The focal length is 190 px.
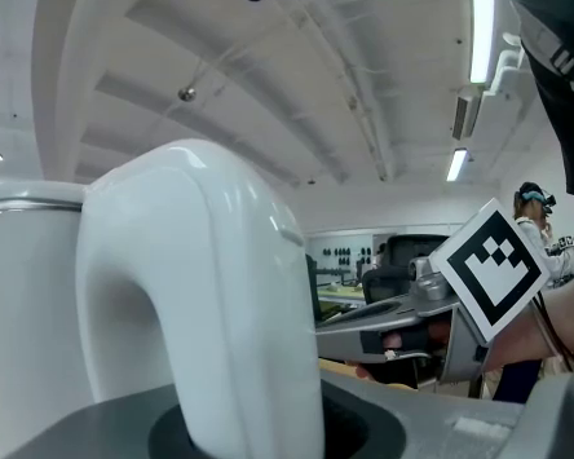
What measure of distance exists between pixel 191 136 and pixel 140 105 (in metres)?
1.03

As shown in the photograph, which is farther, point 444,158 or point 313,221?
point 313,221

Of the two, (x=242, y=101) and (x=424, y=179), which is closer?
(x=242, y=101)

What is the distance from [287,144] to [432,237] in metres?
3.55

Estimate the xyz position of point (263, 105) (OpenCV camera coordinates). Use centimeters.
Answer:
(-30.9, -173.6, 256.8)

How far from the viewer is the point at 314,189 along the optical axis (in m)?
5.17

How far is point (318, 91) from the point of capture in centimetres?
247.6

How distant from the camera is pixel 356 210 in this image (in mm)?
4704

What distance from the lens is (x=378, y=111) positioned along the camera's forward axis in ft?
8.36

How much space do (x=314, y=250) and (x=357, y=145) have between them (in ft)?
8.89

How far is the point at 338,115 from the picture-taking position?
9.545ft

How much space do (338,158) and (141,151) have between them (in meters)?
3.87

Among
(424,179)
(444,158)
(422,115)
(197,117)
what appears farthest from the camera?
(424,179)

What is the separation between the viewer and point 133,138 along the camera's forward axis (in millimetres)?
2847

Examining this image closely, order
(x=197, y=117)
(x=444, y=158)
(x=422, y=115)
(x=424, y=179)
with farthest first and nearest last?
(x=424, y=179) > (x=444, y=158) > (x=197, y=117) > (x=422, y=115)

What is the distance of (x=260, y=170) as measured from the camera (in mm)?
4378

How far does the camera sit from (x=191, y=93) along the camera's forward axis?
169.1 centimetres

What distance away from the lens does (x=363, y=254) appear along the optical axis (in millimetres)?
4652

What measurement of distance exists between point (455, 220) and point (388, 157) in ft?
7.09

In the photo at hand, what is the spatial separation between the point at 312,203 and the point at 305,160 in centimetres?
120.3

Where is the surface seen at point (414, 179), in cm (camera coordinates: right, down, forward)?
(296.0, -126.9, 422.3)

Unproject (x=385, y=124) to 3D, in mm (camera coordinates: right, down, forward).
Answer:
(1573, -1727, 2906)
